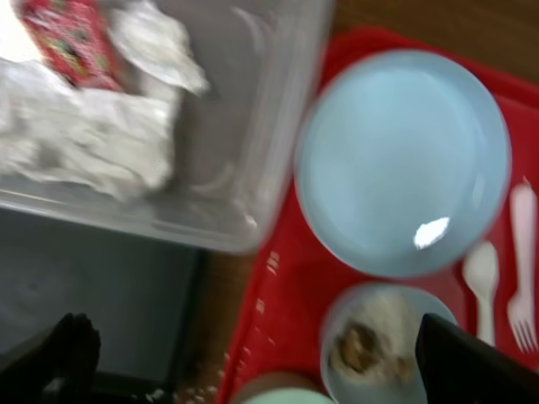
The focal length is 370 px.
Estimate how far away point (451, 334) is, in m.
0.079
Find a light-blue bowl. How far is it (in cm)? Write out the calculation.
Position in the image: (403, 162)
Edge pixels: (323, 243), (481, 84)
Apparent size = √((481 − 323)² + (243 − 84)²) = 224 px
Physical size ≈ 18.5 cm
Depth = focal length × physical size / apparent size = 370 × 18.5 / 224 = 30.6 cm
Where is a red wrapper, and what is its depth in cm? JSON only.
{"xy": [66, 26], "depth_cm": 24.4}
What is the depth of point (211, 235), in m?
0.219
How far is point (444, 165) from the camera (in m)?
0.320
